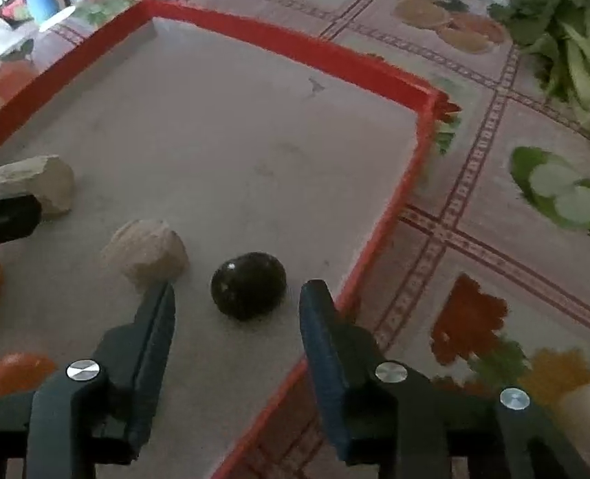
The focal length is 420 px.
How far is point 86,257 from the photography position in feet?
0.556

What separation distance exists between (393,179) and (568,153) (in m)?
0.117

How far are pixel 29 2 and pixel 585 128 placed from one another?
179.9 cm

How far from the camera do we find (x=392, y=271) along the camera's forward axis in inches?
6.84

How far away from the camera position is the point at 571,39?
216 mm

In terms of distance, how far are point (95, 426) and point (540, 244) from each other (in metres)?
0.192

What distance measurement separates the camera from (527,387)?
0.484ft

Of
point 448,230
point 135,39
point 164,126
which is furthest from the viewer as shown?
point 135,39

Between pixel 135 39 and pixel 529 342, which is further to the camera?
pixel 135 39

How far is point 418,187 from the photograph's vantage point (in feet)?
0.638

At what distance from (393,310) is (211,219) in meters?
0.086

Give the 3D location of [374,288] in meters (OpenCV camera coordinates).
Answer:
(0.032, 0.020, 0.170)

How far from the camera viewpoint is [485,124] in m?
0.216

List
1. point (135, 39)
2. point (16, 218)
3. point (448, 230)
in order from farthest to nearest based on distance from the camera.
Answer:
point (135, 39) → point (448, 230) → point (16, 218)

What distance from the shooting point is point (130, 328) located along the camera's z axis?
9.2 centimetres

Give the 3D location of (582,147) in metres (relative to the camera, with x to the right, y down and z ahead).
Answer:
(0.177, -0.047, 0.208)

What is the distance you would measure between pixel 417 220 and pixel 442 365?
0.065 metres

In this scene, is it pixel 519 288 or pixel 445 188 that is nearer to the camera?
pixel 519 288

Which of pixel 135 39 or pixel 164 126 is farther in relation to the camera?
pixel 135 39

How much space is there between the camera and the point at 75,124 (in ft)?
0.685

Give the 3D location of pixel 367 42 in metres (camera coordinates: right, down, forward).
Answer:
(0.051, -0.125, 0.252)

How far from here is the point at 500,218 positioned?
0.609 feet

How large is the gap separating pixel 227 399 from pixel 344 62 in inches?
6.54
